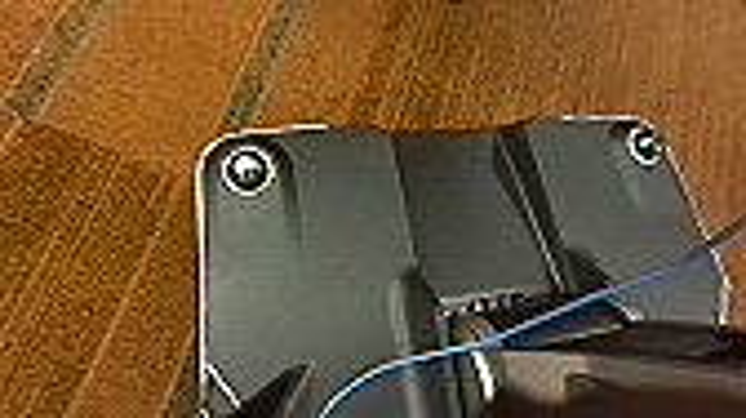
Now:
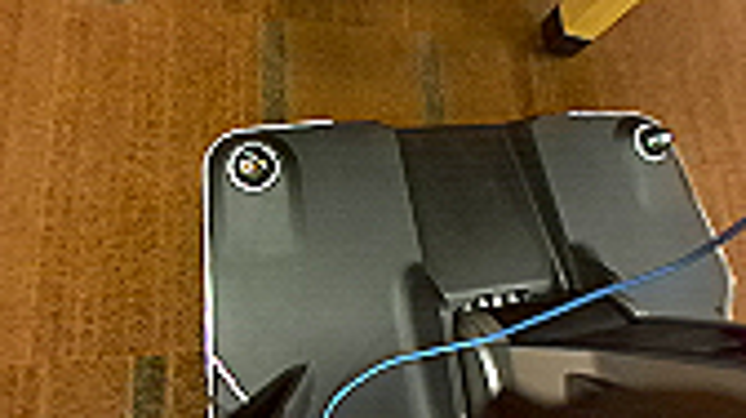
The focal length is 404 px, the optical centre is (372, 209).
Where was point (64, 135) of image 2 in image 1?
[150, 40]
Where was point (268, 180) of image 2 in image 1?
moved
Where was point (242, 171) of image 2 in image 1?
moved
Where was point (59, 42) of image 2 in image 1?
out of view
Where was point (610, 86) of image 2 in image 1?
hidden
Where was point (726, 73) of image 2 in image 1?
out of view
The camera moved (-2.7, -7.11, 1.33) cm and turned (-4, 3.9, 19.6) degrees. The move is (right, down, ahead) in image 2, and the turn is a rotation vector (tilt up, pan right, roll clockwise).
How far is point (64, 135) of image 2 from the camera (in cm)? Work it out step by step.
In image 1: (150, 40)
Lens distortion: small
Corrected for the turn = (150, 40) rotated by (4, -3.9, -19.6) degrees = (54, 94)
Parallax in y = 94 - 135 = -41 px
Pixels from centre = 94 - 209 = -115 px
Depth = (focal length * move down - pixels from centre * move ahead) / parallax = (404 * (-7.11) - (-115) * 1.33) / (-41) = (-2872.44 - (-152.95)) / (-41) = -2719.49 / (-41) = 66.3 cm
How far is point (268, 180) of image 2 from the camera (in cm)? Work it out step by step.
In image 1: it moved, so can't triangulate
Estimated depth ≈ 43.9 cm
